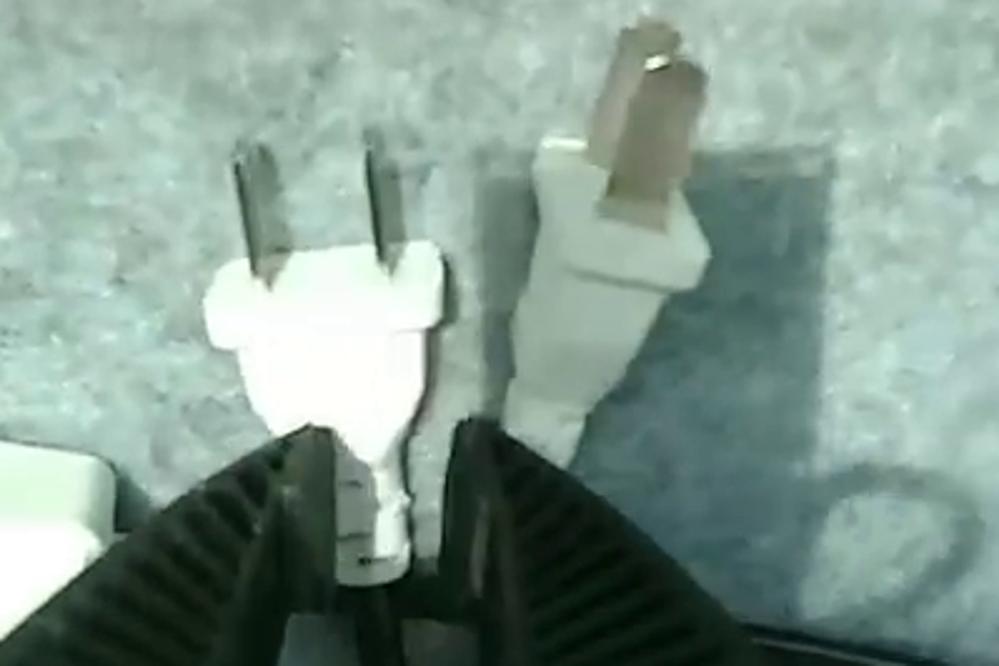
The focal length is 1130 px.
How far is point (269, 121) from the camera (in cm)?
12.0
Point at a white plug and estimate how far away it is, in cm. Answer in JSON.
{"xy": [334, 334], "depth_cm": 12.3}
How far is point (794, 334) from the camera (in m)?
0.131
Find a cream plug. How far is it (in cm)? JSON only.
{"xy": [607, 246], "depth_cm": 11.4}
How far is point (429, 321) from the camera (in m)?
0.122
